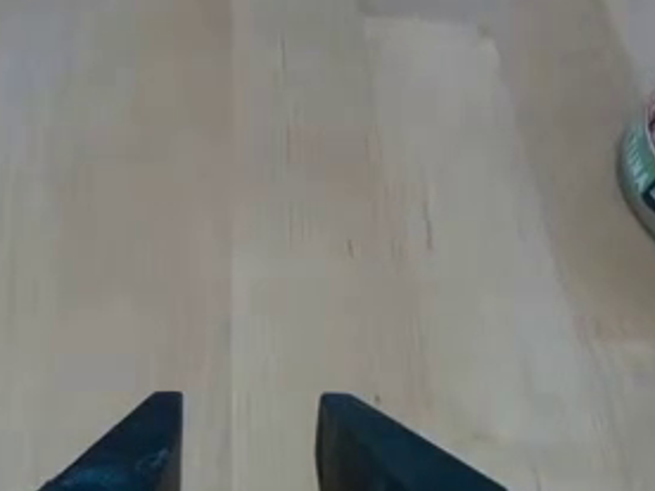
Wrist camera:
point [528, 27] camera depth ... 29.6 centimeters
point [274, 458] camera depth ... 17.8 centimeters
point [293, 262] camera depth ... 21.4 centimeters
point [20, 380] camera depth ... 17.5 centimeters
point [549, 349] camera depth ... 21.4 centimeters
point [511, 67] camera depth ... 28.1 centimeters
